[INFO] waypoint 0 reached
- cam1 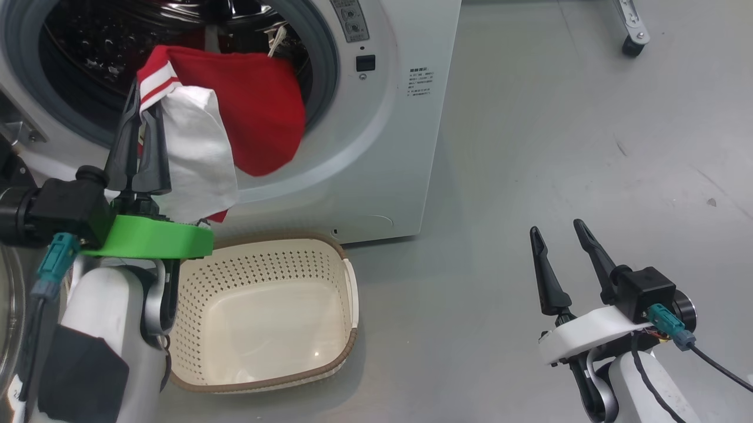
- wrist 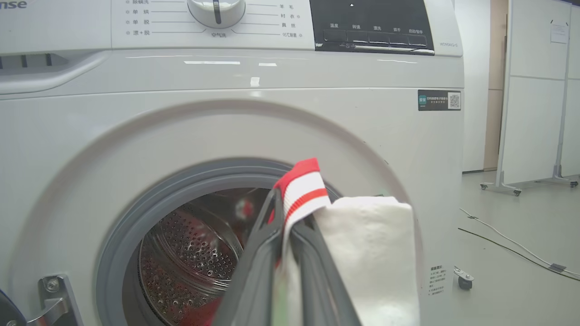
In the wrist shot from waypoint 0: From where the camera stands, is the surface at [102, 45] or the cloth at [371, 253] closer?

cloth at [371, 253]

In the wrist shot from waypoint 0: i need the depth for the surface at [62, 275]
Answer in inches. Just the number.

8.2

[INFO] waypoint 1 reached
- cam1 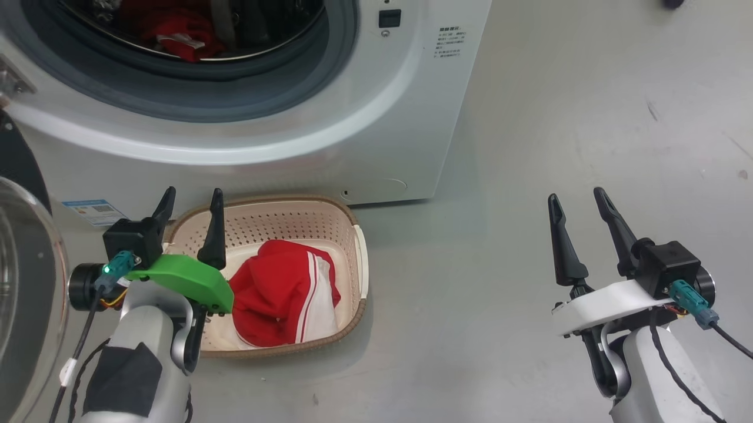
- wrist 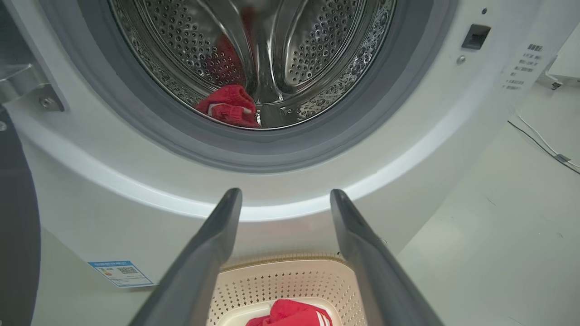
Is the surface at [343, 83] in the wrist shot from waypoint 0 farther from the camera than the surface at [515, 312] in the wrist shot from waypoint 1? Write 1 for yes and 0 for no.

0

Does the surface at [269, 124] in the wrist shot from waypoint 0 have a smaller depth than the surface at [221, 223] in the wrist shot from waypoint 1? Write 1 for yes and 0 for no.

0

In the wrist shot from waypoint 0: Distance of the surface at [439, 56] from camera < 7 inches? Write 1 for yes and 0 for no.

0

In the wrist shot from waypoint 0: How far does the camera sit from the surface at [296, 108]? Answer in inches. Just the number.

8.6

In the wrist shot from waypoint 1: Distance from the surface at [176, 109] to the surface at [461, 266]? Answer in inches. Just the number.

25.9

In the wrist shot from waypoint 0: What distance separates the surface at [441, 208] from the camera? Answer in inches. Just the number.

10.8

